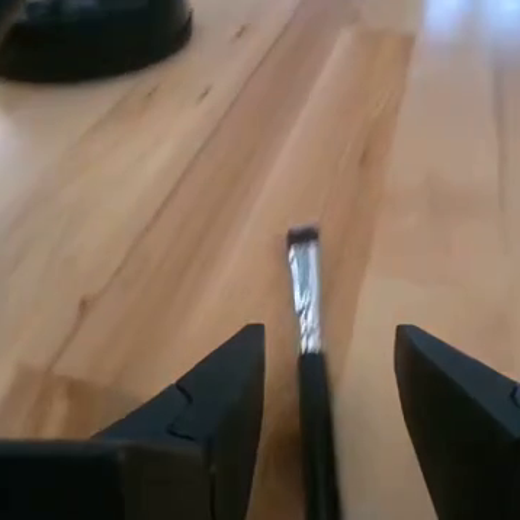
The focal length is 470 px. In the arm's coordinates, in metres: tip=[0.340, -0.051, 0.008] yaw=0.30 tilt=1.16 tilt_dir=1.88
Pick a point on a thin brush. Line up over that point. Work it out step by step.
Thin brush: at (321, 487)
Spot straight below the gripper: (330, 398)
Offset right in the image: about -0.003 m
Offset up in the image: about -0.023 m
Image right, in the arm's axes = (cos(yaw), sin(yaw)) = (cos(0.30), sin(0.30)) = (0.955, 0.296)
Image up, in the arm's axes = (-sin(yaw), cos(yaw)) = (-0.296, 0.955)
Move = offset right * image right + offset up * image up = -0.003 * (0.955, 0.296) + (-0.023) * (-0.296, 0.955) = (0.004, -0.023) m
Goal = tip + move = (0.340, -0.051) + (0.004, -0.023) = (0.344, -0.074) m
Length of the move = sqrt(0.004^2 + (-0.023)^2) = 0.023 m
Lined up to begin with (within 0.02 m)? 0.023 >= 0.02, so no
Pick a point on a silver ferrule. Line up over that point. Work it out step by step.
Silver ferrule: at (302, 252)
Spot straight below the gripper: (330, 398)
Offset right in the image: about -0.006 m
Offset up in the image: about 0.054 m
Image right, in the arm's axes = (cos(yaw), sin(yaw)) = (cos(0.30), sin(0.30)) = (0.955, 0.296)
Image up, in the arm's axes = (-sin(yaw), cos(yaw)) = (-0.296, 0.955)
Move = offset right * image right + offset up * image up = -0.006 * (0.955, 0.296) + 0.054 * (-0.296, 0.955) = (-0.022, 0.050) m
Goal = tip + move = (0.340, -0.051) + (-0.022, 0.050) = (0.318, -0.001) m
Length of the move = sqrt((-0.022)^2 + 0.050^2) = 0.055 m
Lined up to begin with (within 0.02 m)? 0.055 >= 0.02, so no
